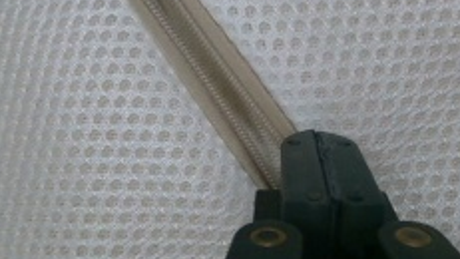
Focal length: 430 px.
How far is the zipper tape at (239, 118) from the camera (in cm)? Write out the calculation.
Actual size ≈ 1.7 cm
Opposite edges: (163, 51), (211, 16)
Size in the image = sqrt((211 - 163)^2 + (51 - 16)^2) = 59 px
Depth = focal length * actual size / size in the image = 430 * 1.7 / 59 = 12.4 cm
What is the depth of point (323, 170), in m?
0.084
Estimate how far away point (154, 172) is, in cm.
11.7
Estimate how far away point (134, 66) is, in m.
0.120
